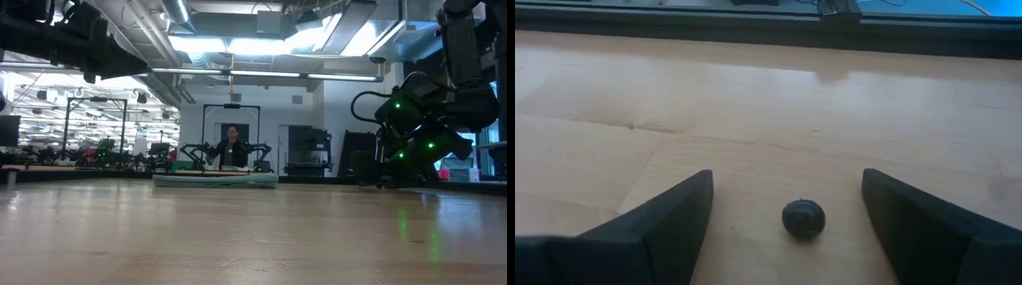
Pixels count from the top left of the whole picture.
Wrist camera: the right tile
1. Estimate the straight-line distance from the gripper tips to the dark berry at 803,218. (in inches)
0.7 in
